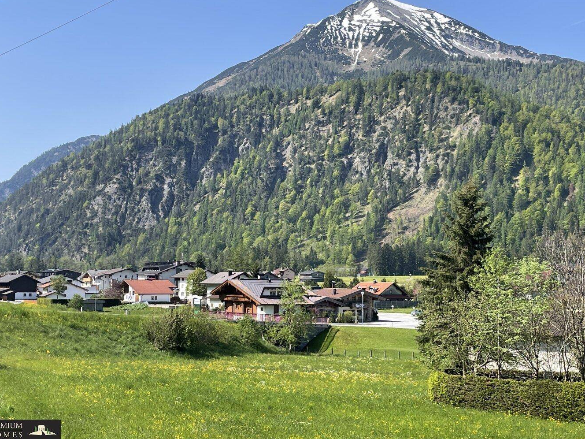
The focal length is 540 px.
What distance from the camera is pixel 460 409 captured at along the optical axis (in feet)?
76.9

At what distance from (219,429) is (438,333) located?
24933mm

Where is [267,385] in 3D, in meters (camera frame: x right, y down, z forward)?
(-1.25, 8.20, 26.99)

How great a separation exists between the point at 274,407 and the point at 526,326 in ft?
47.9

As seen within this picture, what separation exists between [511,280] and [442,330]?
9.52 meters

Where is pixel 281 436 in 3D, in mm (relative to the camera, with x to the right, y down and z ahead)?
(-351, 6756, 17031)

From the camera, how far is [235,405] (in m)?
21.6

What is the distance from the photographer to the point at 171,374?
28.8 meters

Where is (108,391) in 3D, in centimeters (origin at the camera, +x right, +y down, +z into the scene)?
(-741, 692, 2200)

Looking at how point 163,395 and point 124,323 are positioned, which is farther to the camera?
point 124,323

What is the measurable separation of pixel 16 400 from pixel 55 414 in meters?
1.93

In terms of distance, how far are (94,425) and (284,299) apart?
48048mm

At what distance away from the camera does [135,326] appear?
47.1 m

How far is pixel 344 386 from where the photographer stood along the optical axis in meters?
28.6

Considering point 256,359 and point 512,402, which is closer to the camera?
point 512,402

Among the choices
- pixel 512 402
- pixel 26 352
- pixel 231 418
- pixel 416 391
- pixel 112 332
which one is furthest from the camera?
pixel 112 332

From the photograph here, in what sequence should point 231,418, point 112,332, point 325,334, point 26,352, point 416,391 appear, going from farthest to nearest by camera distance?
point 325,334, point 112,332, point 26,352, point 416,391, point 231,418

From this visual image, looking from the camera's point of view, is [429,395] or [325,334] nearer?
[429,395]

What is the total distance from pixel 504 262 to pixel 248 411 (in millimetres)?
19402

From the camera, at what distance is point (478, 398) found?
2393cm

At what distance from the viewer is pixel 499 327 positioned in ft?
95.5

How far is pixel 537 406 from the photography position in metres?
22.7

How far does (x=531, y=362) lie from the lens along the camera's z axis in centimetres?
2774
